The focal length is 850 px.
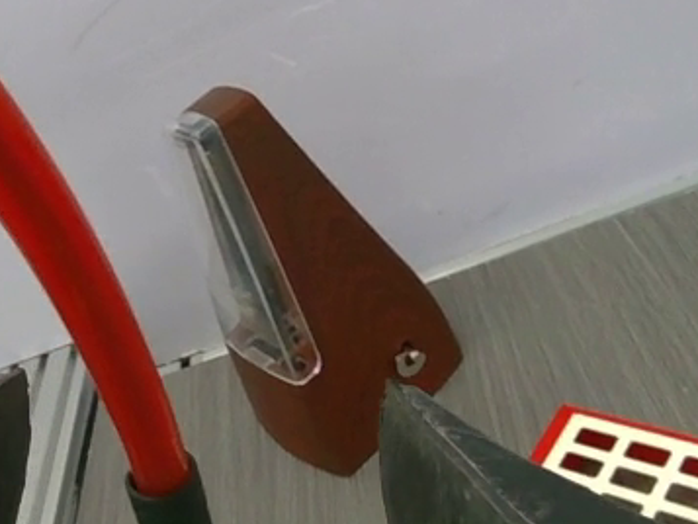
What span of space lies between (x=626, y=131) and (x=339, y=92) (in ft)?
0.64

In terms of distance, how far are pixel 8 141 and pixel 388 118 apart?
1.622 feet

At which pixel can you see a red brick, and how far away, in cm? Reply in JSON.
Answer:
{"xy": [679, 474], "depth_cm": 35.7}

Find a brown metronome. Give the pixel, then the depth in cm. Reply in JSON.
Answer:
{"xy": [319, 298], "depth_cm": 42.0}

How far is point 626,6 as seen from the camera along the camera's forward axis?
1.804ft

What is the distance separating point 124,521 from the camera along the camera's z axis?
488 mm

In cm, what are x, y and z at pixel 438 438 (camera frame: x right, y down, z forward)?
(1.1, 2.3, 11.3)

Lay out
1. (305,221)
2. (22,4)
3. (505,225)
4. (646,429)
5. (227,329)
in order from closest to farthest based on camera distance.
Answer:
(646,429), (305,221), (227,329), (22,4), (505,225)

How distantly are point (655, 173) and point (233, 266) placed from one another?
1.090 ft

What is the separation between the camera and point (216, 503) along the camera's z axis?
47.4 centimetres

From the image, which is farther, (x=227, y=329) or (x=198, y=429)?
(x=198, y=429)

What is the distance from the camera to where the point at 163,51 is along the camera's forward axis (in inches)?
20.85

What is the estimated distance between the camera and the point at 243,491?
18.67 inches

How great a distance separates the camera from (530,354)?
0.48 metres

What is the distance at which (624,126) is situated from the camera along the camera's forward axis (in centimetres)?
59.6

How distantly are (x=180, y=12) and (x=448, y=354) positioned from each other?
261 millimetres

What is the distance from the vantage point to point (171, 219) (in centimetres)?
59.8

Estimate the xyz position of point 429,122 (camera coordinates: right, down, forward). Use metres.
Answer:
(0.050, -0.092, 0.578)

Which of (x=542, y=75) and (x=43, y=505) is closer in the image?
(x=43, y=505)
